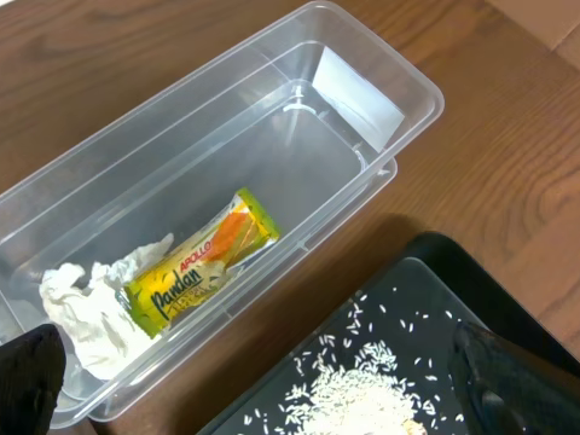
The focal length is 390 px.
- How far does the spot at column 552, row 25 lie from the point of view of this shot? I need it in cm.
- 46.5 centimeters
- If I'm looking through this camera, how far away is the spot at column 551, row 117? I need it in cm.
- 43.5 centimeters
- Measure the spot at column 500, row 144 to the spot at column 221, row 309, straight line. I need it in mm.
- 322 millimeters
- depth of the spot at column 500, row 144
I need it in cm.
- 41.3 centimeters
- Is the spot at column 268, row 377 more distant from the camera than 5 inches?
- Yes
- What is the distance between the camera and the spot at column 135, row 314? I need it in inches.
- 10.5 inches
